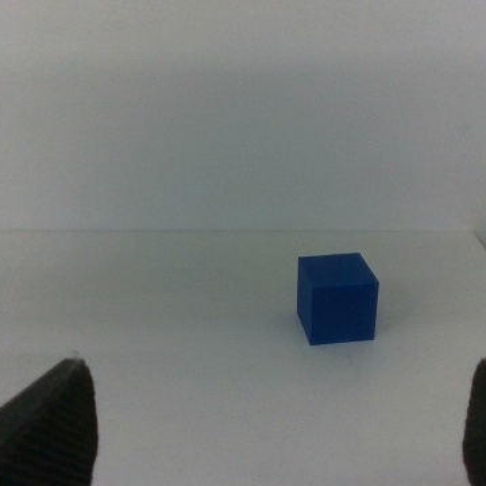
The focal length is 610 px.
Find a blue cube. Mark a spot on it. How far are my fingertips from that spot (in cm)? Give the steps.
Where the fingertips would meet: pixel (278, 410), depth ≈ 11.9 cm
Blue cube: pixel (338, 282), depth ≈ 43.9 cm
Forward = object depth − fingertip depth = 43.9 − 11.9 = 32.0 cm
Right of the fingertips ≈ 6.3 cm
Down from the fingertips ≈ -0.6 cm
Distance = √(forward² + right² + down²) = √(32.0² + 6.3² + (-0.6)²) = 32.6 cm
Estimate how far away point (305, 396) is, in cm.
40.8
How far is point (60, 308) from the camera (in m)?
0.517
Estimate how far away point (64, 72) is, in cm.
58.5
